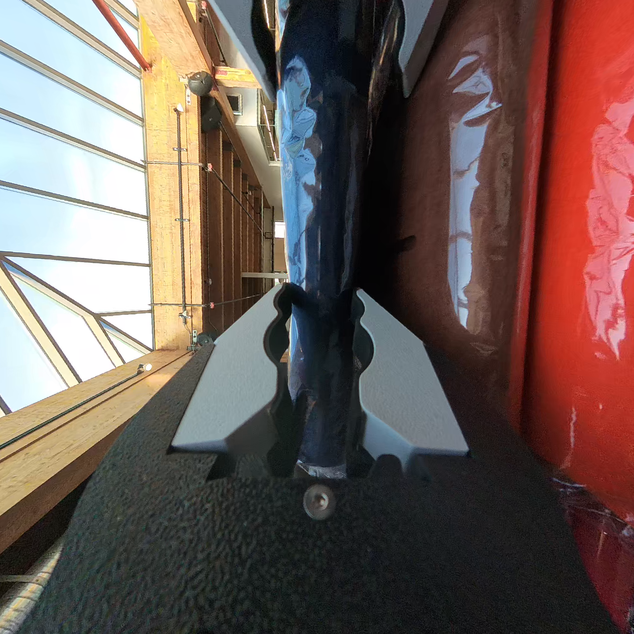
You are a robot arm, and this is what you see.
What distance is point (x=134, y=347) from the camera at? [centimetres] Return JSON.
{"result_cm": 480.2}
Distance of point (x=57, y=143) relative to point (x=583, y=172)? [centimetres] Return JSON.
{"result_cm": 572.7}
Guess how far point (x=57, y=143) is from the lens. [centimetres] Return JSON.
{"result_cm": 372.8}
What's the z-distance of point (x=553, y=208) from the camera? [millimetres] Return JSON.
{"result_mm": 105}
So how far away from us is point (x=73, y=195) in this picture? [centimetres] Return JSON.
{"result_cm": 390.2}
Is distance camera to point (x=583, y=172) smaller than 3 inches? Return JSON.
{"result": false}
